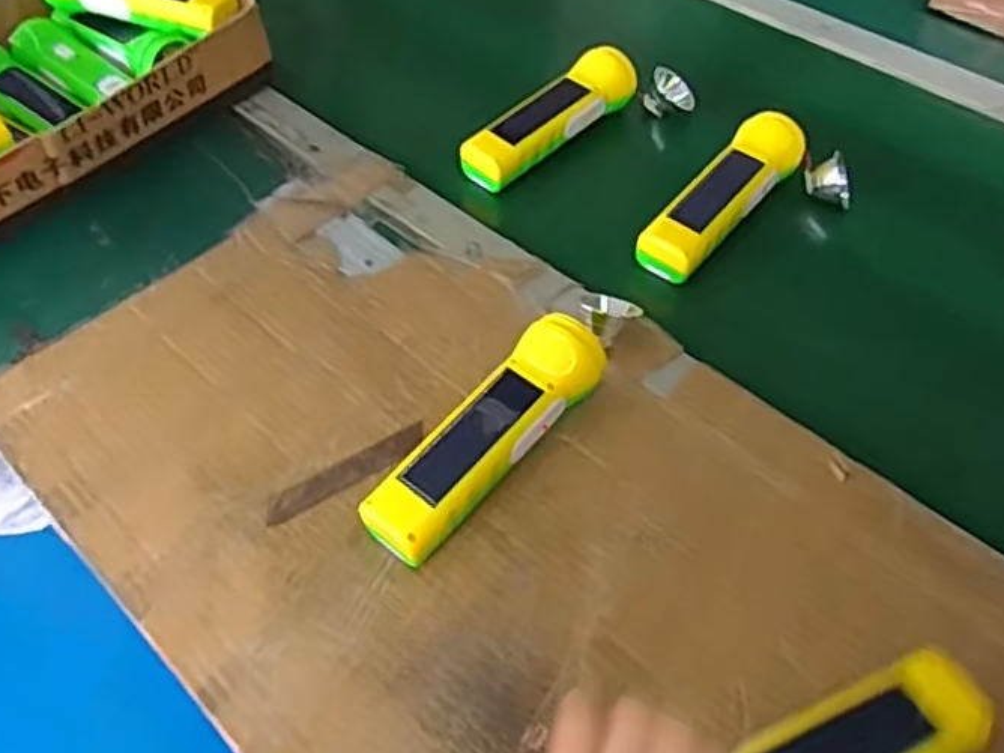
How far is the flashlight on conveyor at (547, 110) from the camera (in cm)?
70.7
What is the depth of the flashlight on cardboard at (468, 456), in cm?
49.9
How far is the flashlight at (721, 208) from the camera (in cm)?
64.3
